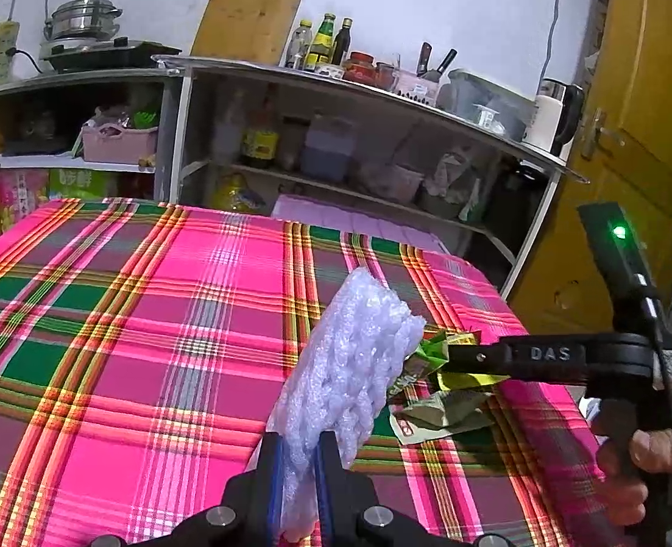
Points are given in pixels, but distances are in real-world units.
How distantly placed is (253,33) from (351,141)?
519 mm

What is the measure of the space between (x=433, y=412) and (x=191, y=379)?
15.0cm

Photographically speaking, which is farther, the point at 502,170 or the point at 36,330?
the point at 502,170

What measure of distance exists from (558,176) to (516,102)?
306 mm

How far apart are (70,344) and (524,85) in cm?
158.2

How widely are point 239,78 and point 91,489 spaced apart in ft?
4.005

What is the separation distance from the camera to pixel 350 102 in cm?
119.1

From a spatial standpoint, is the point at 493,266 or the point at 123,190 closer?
the point at 123,190

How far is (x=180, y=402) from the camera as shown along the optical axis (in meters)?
0.185

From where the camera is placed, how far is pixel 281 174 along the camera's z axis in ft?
3.911

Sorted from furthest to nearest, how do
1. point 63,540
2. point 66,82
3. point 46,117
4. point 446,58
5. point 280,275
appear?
1. point 446,58
2. point 46,117
3. point 66,82
4. point 280,275
5. point 63,540

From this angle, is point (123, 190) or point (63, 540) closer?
point (63, 540)

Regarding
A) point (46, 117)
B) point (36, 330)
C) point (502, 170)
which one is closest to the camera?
point (36, 330)

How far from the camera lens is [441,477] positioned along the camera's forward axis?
0.607 feet

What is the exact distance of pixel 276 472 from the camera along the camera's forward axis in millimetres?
93

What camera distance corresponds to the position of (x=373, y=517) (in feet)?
0.225

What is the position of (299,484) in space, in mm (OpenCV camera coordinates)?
(-11, 70, 110)

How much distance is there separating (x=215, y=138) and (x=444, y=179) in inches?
29.56

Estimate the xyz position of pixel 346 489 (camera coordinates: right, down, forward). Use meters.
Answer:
(0.003, 0.053, 0.081)

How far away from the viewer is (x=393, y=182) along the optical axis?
1.226 meters

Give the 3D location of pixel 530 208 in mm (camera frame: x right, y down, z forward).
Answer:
(697, -259, 1214)

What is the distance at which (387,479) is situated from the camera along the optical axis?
176 millimetres

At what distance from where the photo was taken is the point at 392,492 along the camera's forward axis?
0.169m
